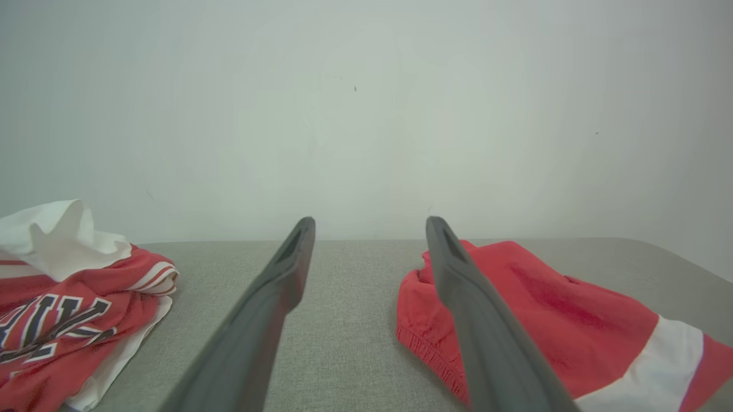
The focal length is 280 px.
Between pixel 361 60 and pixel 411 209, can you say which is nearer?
pixel 361 60

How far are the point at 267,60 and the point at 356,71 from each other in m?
0.164

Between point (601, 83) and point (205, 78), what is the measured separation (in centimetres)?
82.4

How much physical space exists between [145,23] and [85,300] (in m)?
0.505

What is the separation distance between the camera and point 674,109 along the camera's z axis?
25.37 inches

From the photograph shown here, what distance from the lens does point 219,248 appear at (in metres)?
0.428

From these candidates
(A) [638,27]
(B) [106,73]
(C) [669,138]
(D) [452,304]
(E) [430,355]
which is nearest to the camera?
(D) [452,304]

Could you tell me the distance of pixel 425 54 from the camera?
53.6 centimetres

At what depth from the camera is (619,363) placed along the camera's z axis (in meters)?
0.195

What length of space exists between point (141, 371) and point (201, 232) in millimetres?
420

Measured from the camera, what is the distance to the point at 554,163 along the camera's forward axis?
2.149ft

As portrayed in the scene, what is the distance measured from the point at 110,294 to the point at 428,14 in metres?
0.627

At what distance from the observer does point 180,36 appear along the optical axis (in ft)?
1.551

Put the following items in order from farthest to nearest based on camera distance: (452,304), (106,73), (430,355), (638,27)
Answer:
(638,27)
(106,73)
(430,355)
(452,304)

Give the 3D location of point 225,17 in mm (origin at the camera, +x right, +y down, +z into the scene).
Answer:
(-248, -354, 473)

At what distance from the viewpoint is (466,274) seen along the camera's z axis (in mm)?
81

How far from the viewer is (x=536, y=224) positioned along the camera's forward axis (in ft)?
2.314

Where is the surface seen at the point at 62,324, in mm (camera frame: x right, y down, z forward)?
(-229, 79, 196)

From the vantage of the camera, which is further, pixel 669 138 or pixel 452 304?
pixel 669 138

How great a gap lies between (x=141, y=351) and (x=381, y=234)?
19.07 inches

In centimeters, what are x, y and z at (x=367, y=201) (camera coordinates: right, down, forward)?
(0.1, -4.0, 62.5)

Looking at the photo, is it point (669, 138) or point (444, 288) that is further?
point (669, 138)

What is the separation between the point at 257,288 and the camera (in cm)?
7.6
